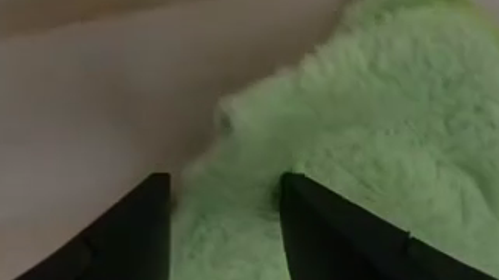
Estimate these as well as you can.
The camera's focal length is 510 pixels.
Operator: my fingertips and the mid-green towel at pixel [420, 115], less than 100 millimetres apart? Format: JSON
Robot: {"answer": true}
